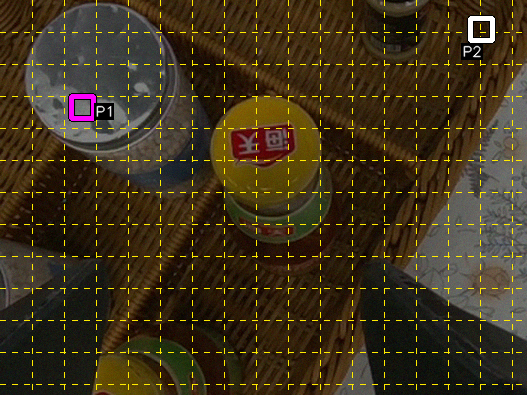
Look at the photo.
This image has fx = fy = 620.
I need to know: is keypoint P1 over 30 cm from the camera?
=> no
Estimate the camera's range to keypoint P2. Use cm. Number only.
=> 37.5
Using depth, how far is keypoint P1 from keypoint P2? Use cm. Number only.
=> 25.3
